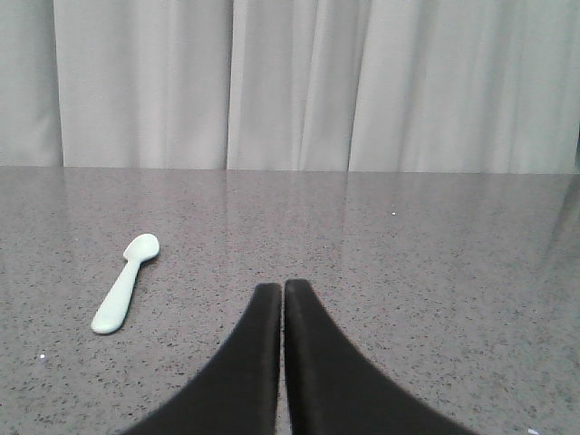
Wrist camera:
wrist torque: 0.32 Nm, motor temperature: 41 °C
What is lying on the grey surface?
Spoon
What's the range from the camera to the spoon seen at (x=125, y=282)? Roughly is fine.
approximately 39 centimetres
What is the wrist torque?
The wrist torque is 0.32 Nm.
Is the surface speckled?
Yes, the surface is speckled.
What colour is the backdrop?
The backdrop is white.
